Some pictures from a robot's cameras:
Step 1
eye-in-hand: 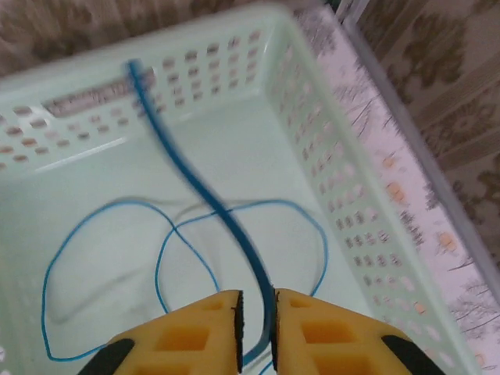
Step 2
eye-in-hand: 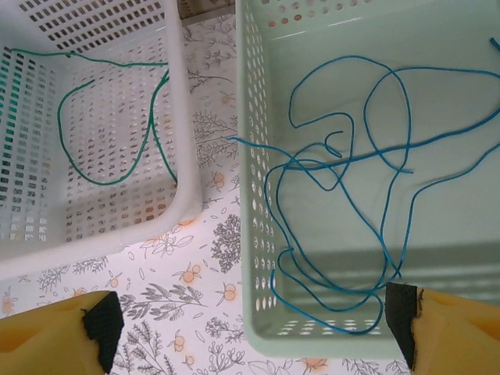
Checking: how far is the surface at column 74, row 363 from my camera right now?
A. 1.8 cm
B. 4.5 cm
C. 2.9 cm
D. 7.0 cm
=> D.
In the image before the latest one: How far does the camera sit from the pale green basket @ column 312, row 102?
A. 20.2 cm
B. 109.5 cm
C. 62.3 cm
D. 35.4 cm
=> A.
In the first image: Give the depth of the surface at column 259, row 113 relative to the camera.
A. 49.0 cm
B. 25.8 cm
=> B.
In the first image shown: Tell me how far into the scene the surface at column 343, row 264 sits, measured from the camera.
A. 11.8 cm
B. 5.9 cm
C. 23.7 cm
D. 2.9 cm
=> C.
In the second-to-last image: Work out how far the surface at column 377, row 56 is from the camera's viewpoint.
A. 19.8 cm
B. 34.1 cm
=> B.
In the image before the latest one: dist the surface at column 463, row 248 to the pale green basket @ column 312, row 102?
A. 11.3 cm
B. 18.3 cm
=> B.
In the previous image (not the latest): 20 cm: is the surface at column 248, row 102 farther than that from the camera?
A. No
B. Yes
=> B.
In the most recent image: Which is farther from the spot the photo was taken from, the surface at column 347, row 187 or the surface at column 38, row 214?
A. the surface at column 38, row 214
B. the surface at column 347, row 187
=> A.
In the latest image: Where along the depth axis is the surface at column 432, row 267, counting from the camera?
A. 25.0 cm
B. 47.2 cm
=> A.
